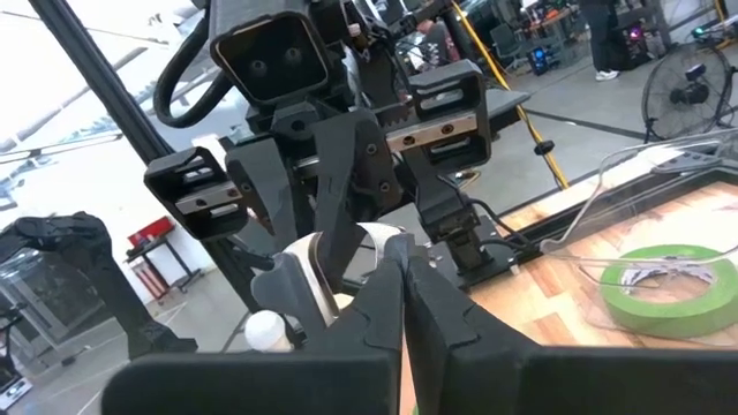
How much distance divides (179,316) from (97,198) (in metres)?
1.881

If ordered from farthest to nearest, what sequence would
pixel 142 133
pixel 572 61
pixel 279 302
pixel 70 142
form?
pixel 572 61 > pixel 70 142 > pixel 142 133 > pixel 279 302

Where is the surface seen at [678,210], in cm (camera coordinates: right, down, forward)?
(44.1, 0.0, 52.1)

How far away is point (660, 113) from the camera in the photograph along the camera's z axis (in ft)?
7.226

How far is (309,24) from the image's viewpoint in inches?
6.52

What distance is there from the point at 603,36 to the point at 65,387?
7.472m

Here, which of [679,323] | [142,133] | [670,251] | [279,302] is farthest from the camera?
[142,133]

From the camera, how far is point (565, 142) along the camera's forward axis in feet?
11.029

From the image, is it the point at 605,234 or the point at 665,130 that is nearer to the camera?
the point at 605,234

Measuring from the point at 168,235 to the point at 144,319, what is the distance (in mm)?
5424

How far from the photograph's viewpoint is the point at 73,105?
446.4cm

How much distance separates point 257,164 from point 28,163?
18.540 feet

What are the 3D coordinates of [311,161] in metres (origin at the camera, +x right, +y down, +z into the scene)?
(-0.028, -0.025, 0.198)

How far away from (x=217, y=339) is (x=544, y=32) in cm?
576.6

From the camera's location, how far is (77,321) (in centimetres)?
510.7

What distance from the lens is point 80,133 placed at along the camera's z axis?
4.570 metres

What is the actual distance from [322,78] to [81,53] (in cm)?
54.6

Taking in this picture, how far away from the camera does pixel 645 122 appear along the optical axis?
225.4 centimetres

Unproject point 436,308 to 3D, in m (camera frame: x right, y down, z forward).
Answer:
(0.014, 0.019, 0.073)

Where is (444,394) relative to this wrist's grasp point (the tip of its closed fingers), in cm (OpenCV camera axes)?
(0.4, 1.4, -4.3)

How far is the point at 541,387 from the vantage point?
3.7cm

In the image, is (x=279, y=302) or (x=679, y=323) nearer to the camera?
(x=279, y=302)

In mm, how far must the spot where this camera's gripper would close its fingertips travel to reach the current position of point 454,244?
510

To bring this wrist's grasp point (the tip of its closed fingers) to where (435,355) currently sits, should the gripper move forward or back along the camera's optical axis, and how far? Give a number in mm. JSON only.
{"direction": "back", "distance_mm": 39}

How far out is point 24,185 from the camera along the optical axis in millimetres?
4274

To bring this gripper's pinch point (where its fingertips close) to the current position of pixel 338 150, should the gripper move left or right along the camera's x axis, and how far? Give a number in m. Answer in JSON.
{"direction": "left", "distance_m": 0.023}

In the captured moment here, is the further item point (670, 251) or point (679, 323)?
point (670, 251)
